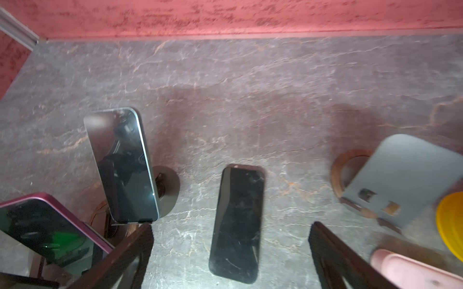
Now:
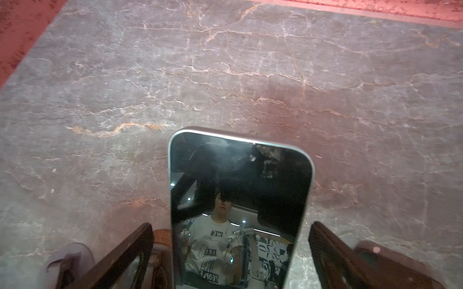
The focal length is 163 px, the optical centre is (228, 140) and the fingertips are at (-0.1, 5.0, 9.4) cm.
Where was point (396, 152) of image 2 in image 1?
[244, 112]
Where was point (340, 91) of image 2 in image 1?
[215, 85]
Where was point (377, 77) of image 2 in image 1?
[234, 73]
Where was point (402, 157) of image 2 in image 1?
[247, 114]
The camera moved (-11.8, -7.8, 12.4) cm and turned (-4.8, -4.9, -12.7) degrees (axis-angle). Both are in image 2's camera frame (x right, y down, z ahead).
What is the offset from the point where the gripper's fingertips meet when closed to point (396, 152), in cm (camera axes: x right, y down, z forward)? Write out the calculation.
Match in image 1: (244, 112)
Lens distortion: small
Without the rotation = (244, 112) rotated by (4.8, 4.9, 12.7) degrees = (266, 103)
Disparity in x = 266 - 396 = -130 px
Pixels from centre = 266 - 228 = 38 px
Depth = (focal length × move right - pixels from centre × move ahead) / disparity = (163 × (-11.8) - 38 × 12.4) / (-130) = (-1923.4 - 471.2) / (-130) = -2394.6 / (-130) = 18.4 cm
Right of the camera = (x - centre x) × depth / focal length = (396 - 228) × 18.4 / 163 = 19.0 cm
Down from the camera = (y - centre y) × depth / focal length = (152 - 140) × 18.4 / 163 = 1.4 cm
Offset = (right, down, depth) - fingertips = (19.0, 1.4, 18.4) - (-0.1, 5.0, 9.4) = (19.1, -3.6, 9.0) cm
Is that point where the fingertips would close? no
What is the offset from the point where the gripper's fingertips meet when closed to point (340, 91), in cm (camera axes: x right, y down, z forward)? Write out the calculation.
Match in image 1: (215, 85)
Lens distortion: small
Without the rotation = (215, 85) rotated by (4.8, 4.9, 12.7) degrees = (243, 69)
Disparity in x = 243 - 340 = -97 px
Pixels from centre = 243 - 228 = 15 px
Depth = (focal length × move right - pixels from centre × move ahead) / disparity = (163 × (-11.8) - 15 × 12.4) / (-97) = (-1923.4 - 186) / (-97) = -2109.4 / (-97) = 21.7 cm
Right of the camera ≈ 14.9 cm
Down from the camera ≈ -6.1 cm
Offset = (right, down, depth) - fingertips = (14.9, -6.1, 21.7) - (-0.1, 5.0, 9.4) = (15.0, -11.1, 12.3) cm
Is that point where the fingertips would close? no
